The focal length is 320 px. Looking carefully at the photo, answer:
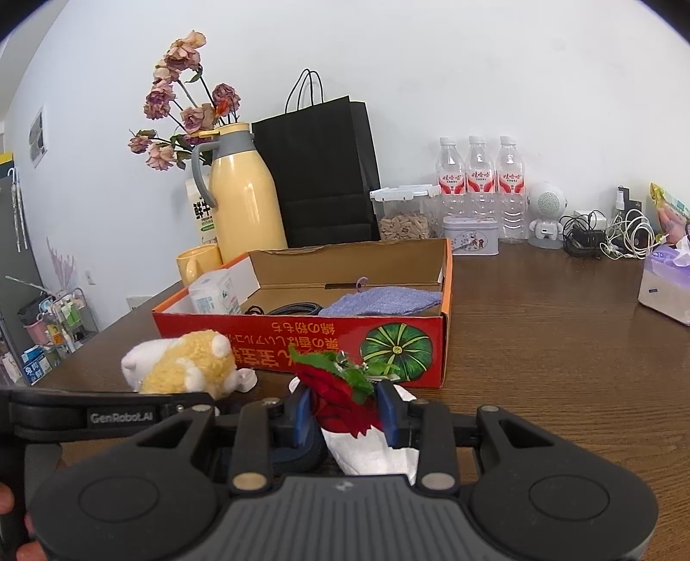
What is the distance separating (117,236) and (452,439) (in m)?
1.496

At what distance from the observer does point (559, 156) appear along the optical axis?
0.515 m

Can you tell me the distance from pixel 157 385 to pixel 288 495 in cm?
18.5

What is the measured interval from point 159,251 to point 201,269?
2.097 ft

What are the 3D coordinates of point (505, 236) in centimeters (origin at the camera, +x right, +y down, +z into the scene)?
(33.4, -15.7, 60.1)

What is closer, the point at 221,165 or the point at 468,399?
the point at 468,399

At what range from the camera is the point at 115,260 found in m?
1.187

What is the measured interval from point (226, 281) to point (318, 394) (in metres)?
0.300

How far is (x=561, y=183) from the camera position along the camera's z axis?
1.769 ft

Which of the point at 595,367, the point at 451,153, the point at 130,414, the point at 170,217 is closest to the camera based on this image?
the point at 130,414

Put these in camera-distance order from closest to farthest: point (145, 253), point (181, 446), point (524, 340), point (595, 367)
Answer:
point (181, 446)
point (595, 367)
point (524, 340)
point (145, 253)

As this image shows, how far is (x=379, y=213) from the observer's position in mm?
598

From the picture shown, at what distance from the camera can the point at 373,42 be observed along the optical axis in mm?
530

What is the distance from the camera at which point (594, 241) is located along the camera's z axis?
0.494 meters

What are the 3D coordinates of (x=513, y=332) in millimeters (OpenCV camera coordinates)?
(184, 22, 319)

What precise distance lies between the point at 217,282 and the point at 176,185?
2.521 feet

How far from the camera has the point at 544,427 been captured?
19.8 cm

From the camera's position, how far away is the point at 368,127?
607mm

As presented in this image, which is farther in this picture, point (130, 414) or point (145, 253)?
point (145, 253)

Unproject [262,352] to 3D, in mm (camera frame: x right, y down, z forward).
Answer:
(-80, 39, 301)

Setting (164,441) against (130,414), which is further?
(130,414)

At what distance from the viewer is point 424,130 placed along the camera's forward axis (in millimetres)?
602

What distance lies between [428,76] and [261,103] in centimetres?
41.9
